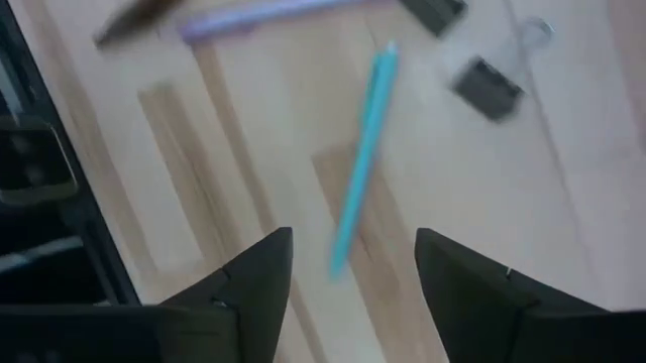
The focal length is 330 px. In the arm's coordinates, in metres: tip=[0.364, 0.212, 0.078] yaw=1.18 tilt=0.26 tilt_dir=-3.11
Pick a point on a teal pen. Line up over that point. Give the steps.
Teal pen: pixel (362, 151)
Going straight down, the gripper lands at: (357, 196)
Offset right in the image ≈ 0.003 m
Offset up in the image ≈ 0.026 m
Image right, in the arm's axes = (cos(yaw), sin(yaw)) = (cos(1.18), sin(1.18)) = (0.381, 0.925)
Image up, in the arm's axes = (-sin(yaw), cos(yaw)) = (-0.925, 0.381)
Move = offset right × image right + offset up × image up = 0.003 × (0.381, 0.925) + 0.026 × (-0.925, 0.381) = (-0.023, 0.013) m
Target = tip + move = (0.364, 0.212) + (-0.023, 0.013) = (0.341, 0.225) m
Length of the move = √((-0.023)² + 0.013²) = 0.026 m
Lined up already (within 0.02 m)? 0.026 ≥ 0.02, so no
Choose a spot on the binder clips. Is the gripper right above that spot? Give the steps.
Binder clips: pixel (487, 85)
Going straight down, the gripper lands at: (357, 196)
Offset right in the image ≈ 0.070 m
Offset up in the image ≈ 0.063 m
Image right, in the arm's axes = (cos(yaw), sin(yaw)) = (cos(1.18), sin(1.18)) = (0.381, 0.925)
Image up, in the arm's axes = (-sin(yaw), cos(yaw)) = (-0.925, 0.381)
Move = offset right × image right + offset up × image up = 0.070 × (0.381, 0.925) + 0.063 × (-0.925, 0.381) = (-0.032, 0.089) m
Target = tip + move = (0.364, 0.212) + (-0.032, 0.089) = (0.332, 0.301) m
Length of the move = √((-0.032)² + 0.089²) = 0.095 m
Lined up (within 0.02 m)? 0.095 ≥ 0.02, so no
